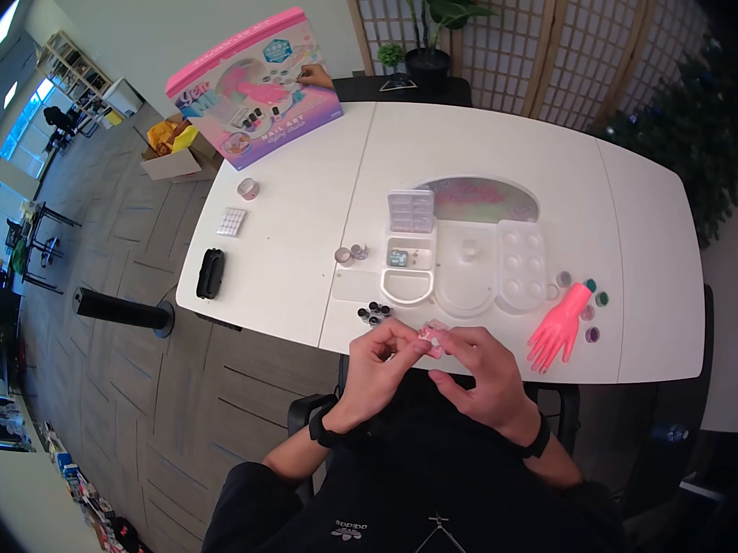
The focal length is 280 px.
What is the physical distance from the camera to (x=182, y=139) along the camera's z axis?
132.7 cm

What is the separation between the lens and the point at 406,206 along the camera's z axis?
43.2 cm

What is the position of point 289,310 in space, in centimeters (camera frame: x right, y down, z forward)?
(-15.2, 6.6, 53.0)

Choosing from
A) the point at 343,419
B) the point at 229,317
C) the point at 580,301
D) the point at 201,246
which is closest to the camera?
the point at 343,419

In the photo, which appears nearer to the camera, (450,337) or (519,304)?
(450,337)

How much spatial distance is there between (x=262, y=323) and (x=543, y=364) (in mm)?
536

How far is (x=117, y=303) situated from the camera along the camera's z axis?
1705 mm

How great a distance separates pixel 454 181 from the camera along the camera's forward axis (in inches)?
14.85

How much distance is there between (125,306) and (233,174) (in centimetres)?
198.8

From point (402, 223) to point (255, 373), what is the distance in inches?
46.46

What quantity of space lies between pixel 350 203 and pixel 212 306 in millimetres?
378

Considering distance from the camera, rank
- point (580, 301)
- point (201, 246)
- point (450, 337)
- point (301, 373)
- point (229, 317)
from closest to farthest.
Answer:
point (450, 337), point (580, 301), point (229, 317), point (201, 246), point (301, 373)

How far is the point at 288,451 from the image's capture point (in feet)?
1.11

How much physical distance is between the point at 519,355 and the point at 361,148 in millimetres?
536

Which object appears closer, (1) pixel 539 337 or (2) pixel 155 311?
(1) pixel 539 337

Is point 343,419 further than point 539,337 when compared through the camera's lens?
No

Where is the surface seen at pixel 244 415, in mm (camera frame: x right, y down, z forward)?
(-621, 713, 1217)

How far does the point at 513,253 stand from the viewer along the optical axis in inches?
17.28

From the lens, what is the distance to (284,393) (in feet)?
4.10

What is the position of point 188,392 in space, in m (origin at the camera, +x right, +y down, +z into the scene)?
(-1.055, 0.700, 1.326)

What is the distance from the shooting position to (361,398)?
0.29 metres

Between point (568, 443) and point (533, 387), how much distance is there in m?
0.21

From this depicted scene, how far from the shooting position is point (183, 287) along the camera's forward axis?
59.0 centimetres
